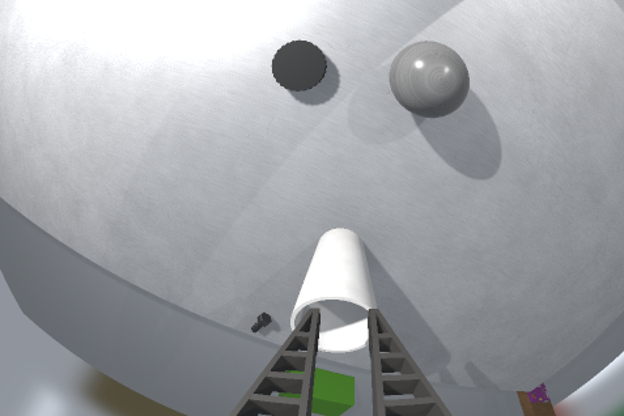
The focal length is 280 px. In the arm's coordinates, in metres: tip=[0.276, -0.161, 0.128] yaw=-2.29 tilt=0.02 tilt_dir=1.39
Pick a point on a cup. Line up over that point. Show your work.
Cup: pixel (338, 281)
Where the gripper would land: (348, 210)
Error right in the image ~ -0.006 m
Error up in the image ~ -0.010 m
Image right, in the arm's axes = (cos(yaw), sin(yaw)) = (cos(-2.29), sin(-2.29)) = (-0.659, -0.752)
Image up, in the arm's axes = (-sin(yaw), cos(yaw)) = (0.752, -0.659)
Move = error right * image right + error up * image up = -0.006 * (-0.659, -0.752) + (-0.010) * (0.752, -0.659) = (-0.004, 0.011) m
Target = tip + move = (0.276, -0.161) + (-0.004, 0.011) = (0.272, -0.150) m
Length of the move = sqrt((-0.004)**2 + 0.011**2) = 0.012 m
Lined up to begin with (within 0.02 m)? 0.012 < 0.02, so yes
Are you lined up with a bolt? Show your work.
Bolt: pixel (262, 322)
Where the gripper would land: (348, 210)
Error right in the image ~ -0.105 m
Error up in the image ~ -0.148 m
Image right, in the arm's axes = (cos(yaw), sin(yaw)) = (cos(-2.29), sin(-2.29)) = (-0.659, -0.752)
Image up, in the arm's axes = (-sin(yaw), cos(yaw)) = (0.752, -0.659)
Move = error right * image right + error up * image up = -0.105 * (-0.659, -0.752) + (-0.148) * (0.752, -0.659) = (-0.042, 0.176) m
Target = tip + move = (0.276, -0.161) + (-0.042, 0.176) = (0.234, 0.015) m
Length of the move = sqrt((-0.042)**2 + 0.176**2) = 0.181 m
Lined up (within 0.02 m)? 0.181 >= 0.02, so no
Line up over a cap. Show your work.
Cap: pixel (298, 66)
Where the gripper would land: (348, 210)
Error right in the image ~ -0.037 m
Error up in the image ~ 0.129 m
Image right, in the arm's axes = (cos(yaw), sin(yaw)) = (cos(-2.29), sin(-2.29)) = (-0.659, -0.752)
Image up, in the arm's axes = (-sin(yaw), cos(yaw)) = (0.752, -0.659)
Move = error right * image right + error up * image up = -0.037 * (-0.659, -0.752) + 0.129 * (0.752, -0.659) = (0.121, -0.057) m
Target = tip + move = (0.276, -0.161) + (0.121, -0.057) = (0.397, -0.218) m
Length of the move = sqrt(0.121**2 + (-0.057)**2) = 0.134 m
Lined up to begin with (within 0.02 m)? 0.134 >= 0.02, so no
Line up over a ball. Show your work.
Ball: pixel (429, 79)
Where the gripper would land: (348, 210)
Error right in the image ~ 0.049 m
Error up in the image ~ 0.120 m
Image right, in the arm's axes = (cos(yaw), sin(yaw)) = (cos(-2.29), sin(-2.29)) = (-0.659, -0.752)
Image up, in the arm's axes = (-sin(yaw), cos(yaw)) = (0.752, -0.659)
Move = error right * image right + error up * image up = 0.049 * (-0.659, -0.752) + 0.120 * (0.752, -0.659) = (0.058, -0.116) m
Target = tip + move = (0.276, -0.161) + (0.058, -0.116) = (0.334, -0.277) m
Length of the move = sqrt(0.058**2 + (-0.116)**2) = 0.130 m
Lined up to begin with (within 0.02 m)? 0.130 >= 0.02, so no
